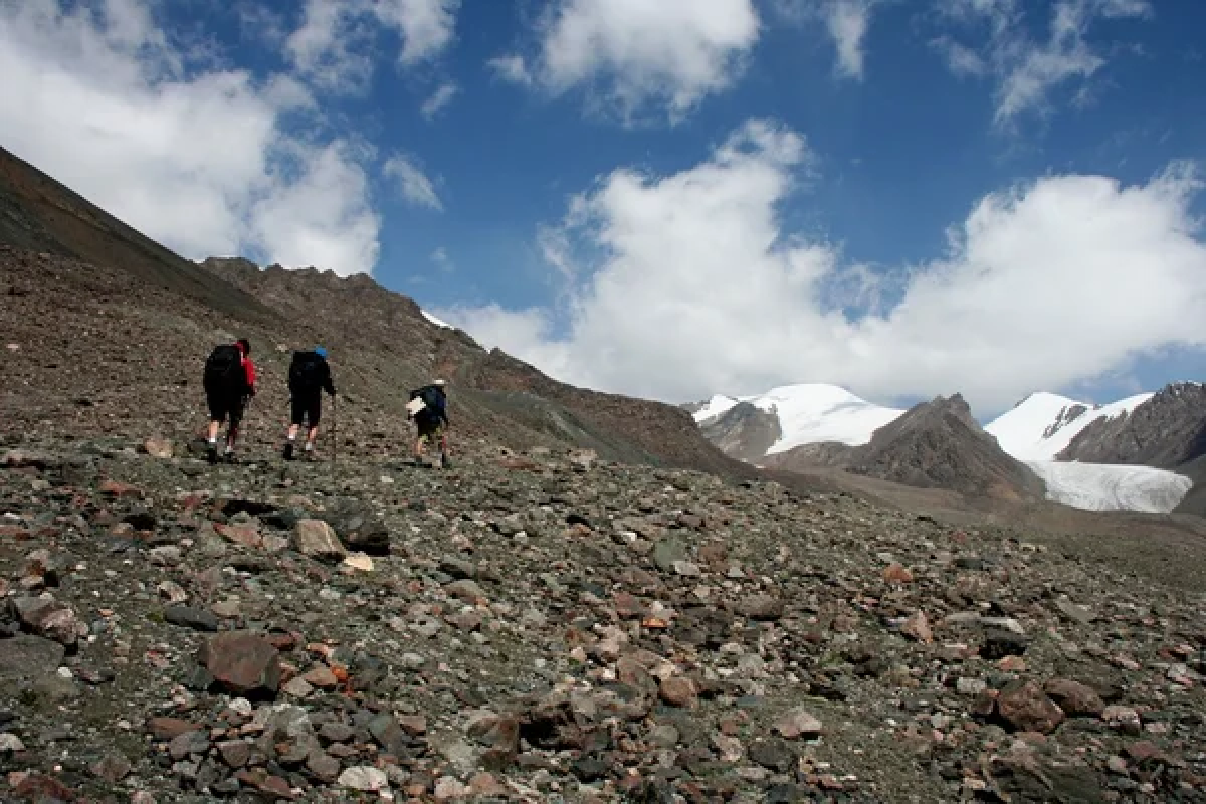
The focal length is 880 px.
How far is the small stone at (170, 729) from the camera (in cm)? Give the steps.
Edges: (146, 722), (200, 727)
Actual size ≈ 32.0 cm
Apparent size = sqrt((200 - 146)^2 + (727 - 722)^2) = 54 px
Distance = focal length * actual size / apparent size = 880 * 32.0 / 54 = 521.5 cm
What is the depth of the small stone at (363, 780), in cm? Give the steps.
Edges: (336, 780), (388, 780)
Actual size ≈ 31.3 cm
Apparent size = 388 - 336 = 52 px
Distance = focal length * actual size / apparent size = 880 * 31.3 / 52 = 529.7 cm
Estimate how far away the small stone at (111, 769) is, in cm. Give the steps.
Edges: (90, 767), (131, 767)
Actual size ≈ 21.9 cm
Apparent size = 131 - 90 = 41 px
Distance = focal length * actual size / apparent size = 880 * 21.9 / 41 = 470.0 cm
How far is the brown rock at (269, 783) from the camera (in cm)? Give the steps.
Edges: (236, 777), (295, 795)
Actual size ≈ 35.1 cm
Apparent size = sqrt((295 - 236)^2 + (795 - 777)^2) = 62 px
Distance = focal length * actual size / apparent size = 880 * 35.1 / 62 = 498.2 cm
